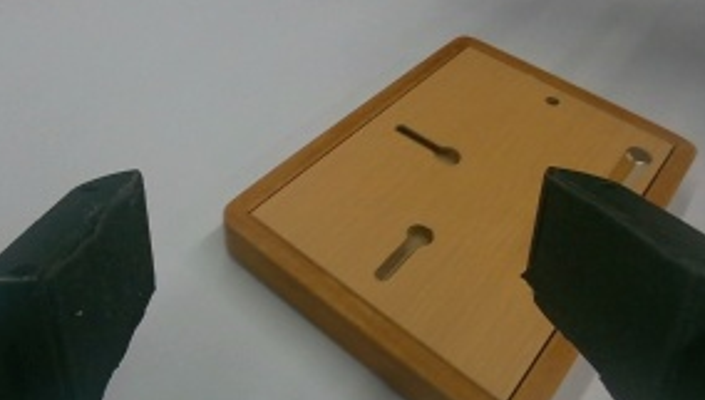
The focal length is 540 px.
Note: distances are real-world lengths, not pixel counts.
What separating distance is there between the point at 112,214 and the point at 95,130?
183mm

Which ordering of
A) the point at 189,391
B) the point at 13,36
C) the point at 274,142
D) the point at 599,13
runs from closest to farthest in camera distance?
the point at 189,391 < the point at 274,142 < the point at 13,36 < the point at 599,13

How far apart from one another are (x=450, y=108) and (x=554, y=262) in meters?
0.157

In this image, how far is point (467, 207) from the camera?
20.9 cm

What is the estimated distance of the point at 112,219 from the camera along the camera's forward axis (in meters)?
0.085

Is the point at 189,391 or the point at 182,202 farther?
the point at 182,202

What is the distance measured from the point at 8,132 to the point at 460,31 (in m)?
0.256

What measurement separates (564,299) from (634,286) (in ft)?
0.053

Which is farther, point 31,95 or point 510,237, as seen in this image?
point 31,95

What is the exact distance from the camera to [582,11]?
37.3 cm

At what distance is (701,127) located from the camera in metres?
0.299

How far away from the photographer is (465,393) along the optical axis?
0.159 metres

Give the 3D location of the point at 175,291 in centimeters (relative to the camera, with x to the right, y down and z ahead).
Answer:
(-6.5, 3.4, 19.2)

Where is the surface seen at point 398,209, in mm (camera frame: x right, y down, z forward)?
(17, 4, 203)

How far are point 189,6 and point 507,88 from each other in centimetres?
19.5

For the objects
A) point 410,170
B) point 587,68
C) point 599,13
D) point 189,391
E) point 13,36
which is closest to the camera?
point 189,391

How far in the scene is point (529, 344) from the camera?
0.564 ft

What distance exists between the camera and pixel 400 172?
0.712ft

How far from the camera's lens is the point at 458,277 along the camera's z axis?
186 millimetres

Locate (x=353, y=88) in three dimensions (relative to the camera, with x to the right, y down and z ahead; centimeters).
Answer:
(0.0, -5.9, 29.0)

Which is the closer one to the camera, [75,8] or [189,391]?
[189,391]

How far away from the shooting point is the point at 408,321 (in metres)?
0.172
